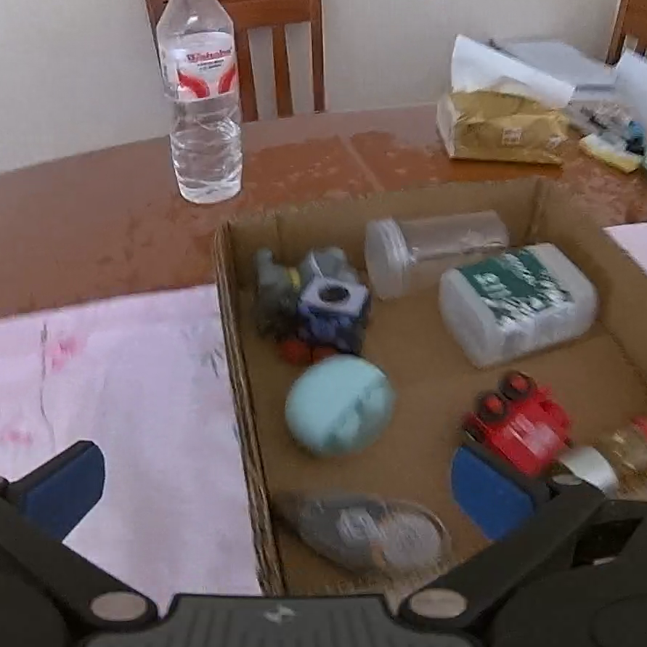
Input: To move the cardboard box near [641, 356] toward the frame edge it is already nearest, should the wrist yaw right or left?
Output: left
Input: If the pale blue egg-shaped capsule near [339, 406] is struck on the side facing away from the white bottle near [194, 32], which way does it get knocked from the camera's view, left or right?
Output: left
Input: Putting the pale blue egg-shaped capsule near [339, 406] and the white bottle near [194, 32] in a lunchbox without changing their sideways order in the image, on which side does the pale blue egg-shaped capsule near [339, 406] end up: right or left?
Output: right
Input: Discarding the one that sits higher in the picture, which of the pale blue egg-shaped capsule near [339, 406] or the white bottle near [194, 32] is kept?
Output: the pale blue egg-shaped capsule
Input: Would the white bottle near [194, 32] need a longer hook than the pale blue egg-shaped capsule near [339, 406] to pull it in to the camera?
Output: yes
